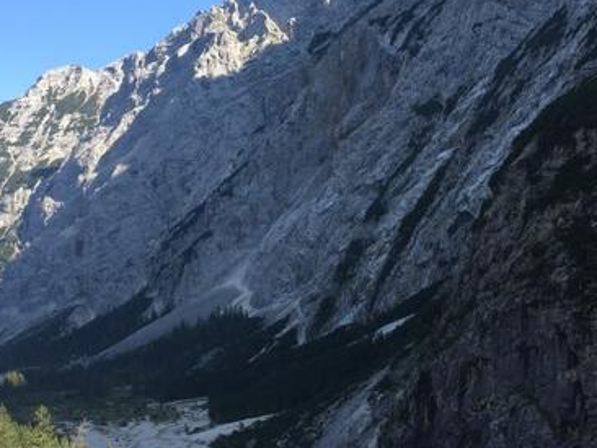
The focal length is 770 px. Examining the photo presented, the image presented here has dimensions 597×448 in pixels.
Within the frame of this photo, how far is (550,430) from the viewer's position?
61.4 meters

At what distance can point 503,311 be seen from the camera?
7047 cm

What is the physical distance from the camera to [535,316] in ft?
215

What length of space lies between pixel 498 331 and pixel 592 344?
13156 millimetres

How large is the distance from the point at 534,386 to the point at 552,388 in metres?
2.55

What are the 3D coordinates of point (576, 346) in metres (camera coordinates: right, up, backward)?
(21.58, -9.44, -60.01)

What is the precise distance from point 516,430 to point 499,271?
16302 millimetres

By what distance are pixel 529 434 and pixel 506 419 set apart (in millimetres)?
4037

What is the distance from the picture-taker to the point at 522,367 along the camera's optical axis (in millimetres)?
66985

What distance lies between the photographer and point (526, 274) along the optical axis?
69.6 meters

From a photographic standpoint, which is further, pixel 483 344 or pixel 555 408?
pixel 483 344

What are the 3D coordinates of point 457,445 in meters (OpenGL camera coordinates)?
(15.42, -21.39, -75.81)

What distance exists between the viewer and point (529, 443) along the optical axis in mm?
63282

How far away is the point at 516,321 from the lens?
68.1m

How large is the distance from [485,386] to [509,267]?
1133 centimetres

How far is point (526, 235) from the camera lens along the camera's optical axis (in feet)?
244

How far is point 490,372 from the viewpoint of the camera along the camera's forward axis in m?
71.9

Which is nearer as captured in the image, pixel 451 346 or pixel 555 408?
pixel 555 408

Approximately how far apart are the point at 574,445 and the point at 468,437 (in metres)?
17.7

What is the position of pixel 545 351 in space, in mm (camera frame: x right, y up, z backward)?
(20409, -10446, -63958)
